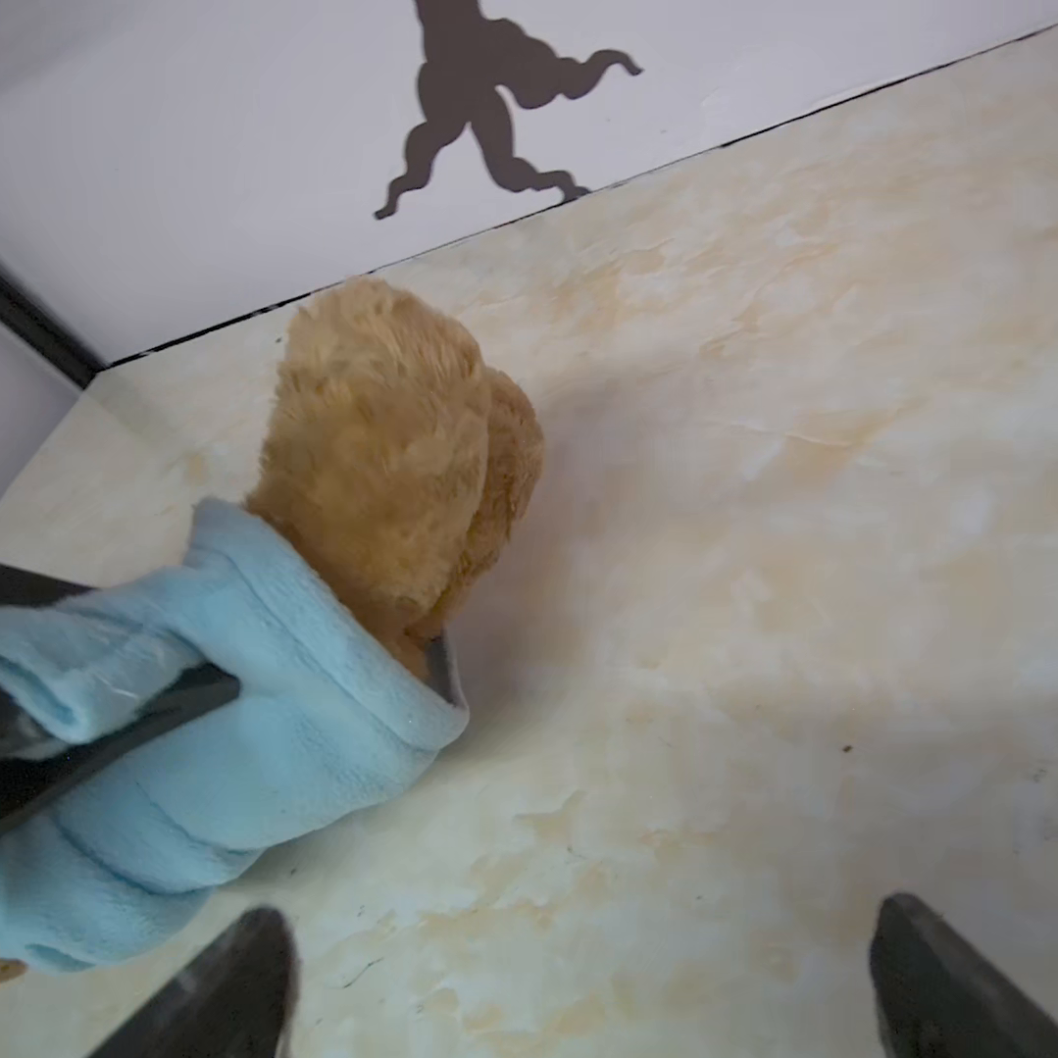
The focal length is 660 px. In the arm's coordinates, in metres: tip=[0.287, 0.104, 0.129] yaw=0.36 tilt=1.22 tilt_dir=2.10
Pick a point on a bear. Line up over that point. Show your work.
Bear: at (397, 457)
Going straight down, the gripper lands at: (752, 1040)
Offset right in the image ≈ -0.048 m
Offset up in the image ≈ 0.113 m
Image right, in the arm's axes = (cos(yaw), sin(yaw)) = (cos(0.36), sin(0.36)) = (0.936, 0.352)
Image up, in the arm's axes = (-sin(yaw), cos(yaw)) = (-0.352, 0.936)
Move = offset right * image right + offset up * image up = -0.048 * (0.936, 0.352) + 0.113 * (-0.352, 0.936) = (-0.085, 0.089) m
Goal = tip + move = (0.287, 0.104) + (-0.085, 0.089) = (0.202, 0.193) m
Length of the move = sqrt((-0.085)^2 + 0.089^2) = 0.123 m
Lined up to begin with (within 0.02 m)? 0.123 >= 0.02, so no
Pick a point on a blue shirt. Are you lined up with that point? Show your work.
Blue shirt: at (234, 753)
Going straight down, the gripper lands at: (752, 1040)
Offset right in the image ≈ -0.116 m
Offset up in the image ≈ 0.061 m
Image right, in the arm's axes = (cos(yaw), sin(yaw)) = (cos(0.36), sin(0.36)) = (0.936, 0.352)
Image up, in the arm's axes = (-sin(yaw), cos(yaw)) = (-0.352, 0.936)
Move = offset right * image right + offset up * image up = -0.116 * (0.936, 0.352) + 0.061 * (-0.352, 0.936) = (-0.130, 0.016) m
Goal = tip + move = (0.287, 0.104) + (-0.130, 0.016) = (0.157, 0.120) m
Length of the move = sqrt((-0.130)^2 + 0.016^2) = 0.131 m
Lined up (within 0.02 m)? 0.131 >= 0.02, so no
